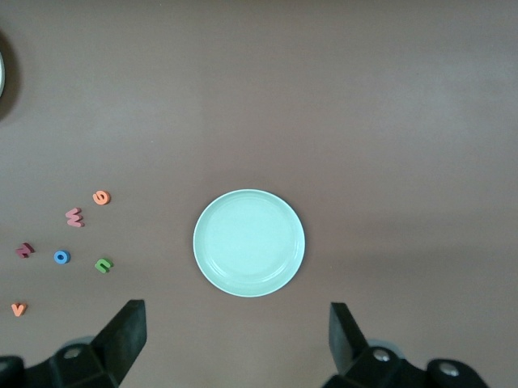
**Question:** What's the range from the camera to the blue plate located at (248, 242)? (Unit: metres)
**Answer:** 0.578 metres

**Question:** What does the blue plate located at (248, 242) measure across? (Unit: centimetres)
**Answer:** 19.9 centimetres

